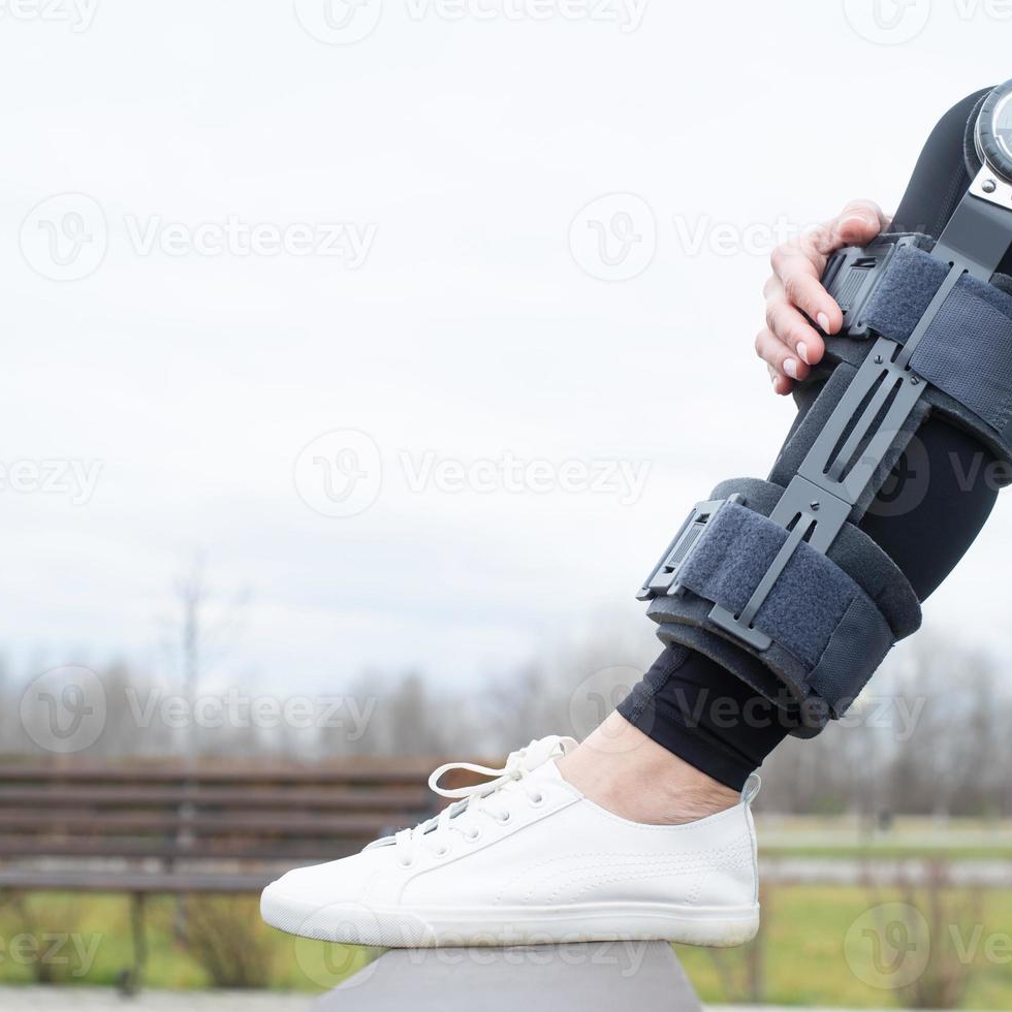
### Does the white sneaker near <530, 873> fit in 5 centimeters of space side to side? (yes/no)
No

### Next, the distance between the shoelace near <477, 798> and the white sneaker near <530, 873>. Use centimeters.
7.1 centimeters

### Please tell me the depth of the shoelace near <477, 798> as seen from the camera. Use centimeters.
83.6 centimeters

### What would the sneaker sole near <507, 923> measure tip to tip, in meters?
0.254 meters

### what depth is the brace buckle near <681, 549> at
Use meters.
0.771 meters

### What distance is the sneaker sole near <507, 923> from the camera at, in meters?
0.777 meters

